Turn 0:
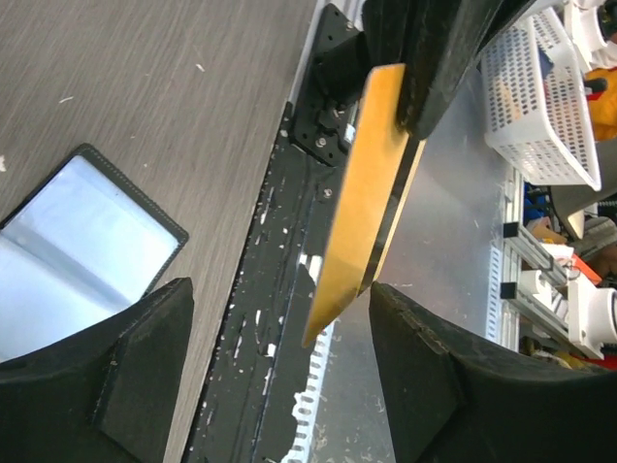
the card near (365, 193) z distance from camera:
0.113 m.
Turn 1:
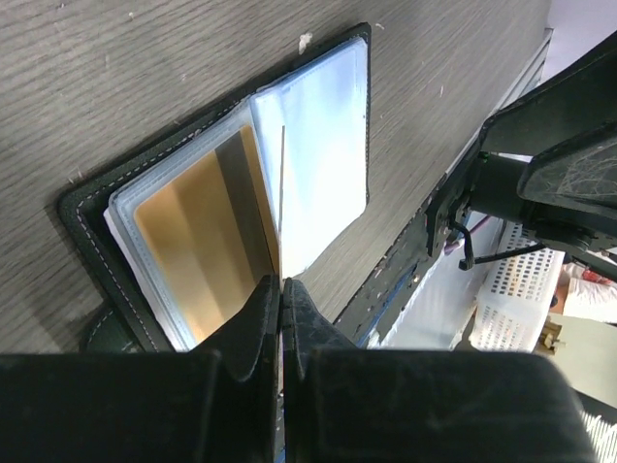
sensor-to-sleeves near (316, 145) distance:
0.183 m.
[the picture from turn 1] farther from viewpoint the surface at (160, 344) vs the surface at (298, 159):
The surface at (298, 159).
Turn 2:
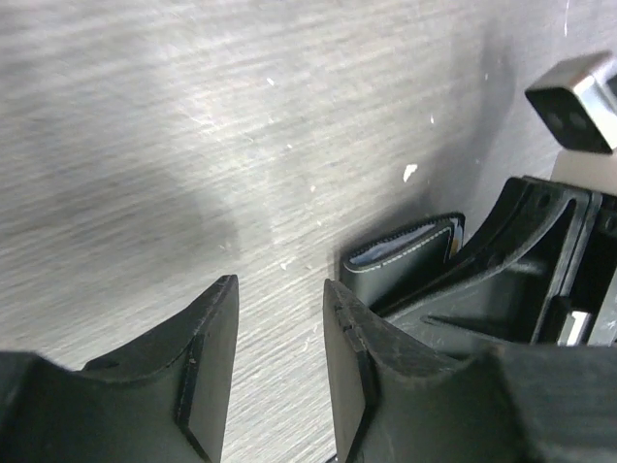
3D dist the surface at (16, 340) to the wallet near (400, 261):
0.167 m.
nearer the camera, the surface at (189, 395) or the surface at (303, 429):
The surface at (189, 395).
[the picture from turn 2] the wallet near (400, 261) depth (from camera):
0.217 m.
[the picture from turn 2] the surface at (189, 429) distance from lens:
0.073 m.
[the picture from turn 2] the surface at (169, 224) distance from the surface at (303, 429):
0.167 m.
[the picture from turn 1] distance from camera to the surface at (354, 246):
0.284 m.
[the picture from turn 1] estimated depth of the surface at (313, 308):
0.110 m.
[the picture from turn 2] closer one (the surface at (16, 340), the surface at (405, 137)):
The surface at (16, 340).
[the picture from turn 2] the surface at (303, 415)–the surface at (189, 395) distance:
0.188 m.
